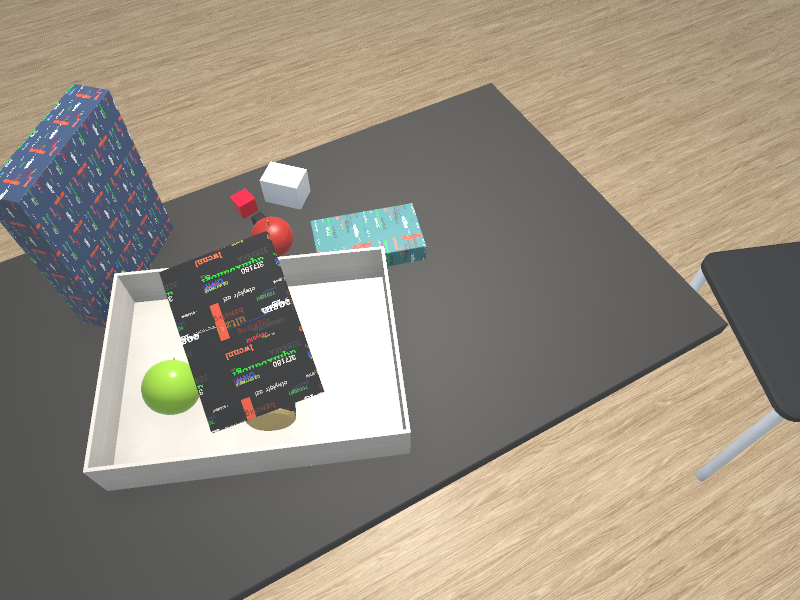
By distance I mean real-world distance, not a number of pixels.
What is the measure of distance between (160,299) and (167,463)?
0.31 m

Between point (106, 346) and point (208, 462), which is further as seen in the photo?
point (106, 346)

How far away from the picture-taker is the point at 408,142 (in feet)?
3.86

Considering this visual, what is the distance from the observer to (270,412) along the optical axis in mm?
803

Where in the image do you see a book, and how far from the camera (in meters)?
(241, 332), 0.798 meters

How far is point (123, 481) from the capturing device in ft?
2.60

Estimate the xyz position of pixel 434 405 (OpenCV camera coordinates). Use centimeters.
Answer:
(4.9, 14.9, 87.9)

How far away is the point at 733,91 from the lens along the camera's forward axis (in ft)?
8.39

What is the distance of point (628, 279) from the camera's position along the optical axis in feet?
3.28

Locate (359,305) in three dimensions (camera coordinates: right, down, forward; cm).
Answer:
(-6.3, 0.9, 96.9)

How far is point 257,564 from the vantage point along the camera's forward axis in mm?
763

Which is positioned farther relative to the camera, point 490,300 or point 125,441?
point 490,300

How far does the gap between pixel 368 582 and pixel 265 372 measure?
95.7cm

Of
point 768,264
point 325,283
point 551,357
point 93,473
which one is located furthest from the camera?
point 768,264

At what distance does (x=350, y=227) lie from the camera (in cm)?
101.4

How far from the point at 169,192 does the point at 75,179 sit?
5.015 ft

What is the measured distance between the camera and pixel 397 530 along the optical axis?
159.6cm

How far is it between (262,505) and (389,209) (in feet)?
1.65
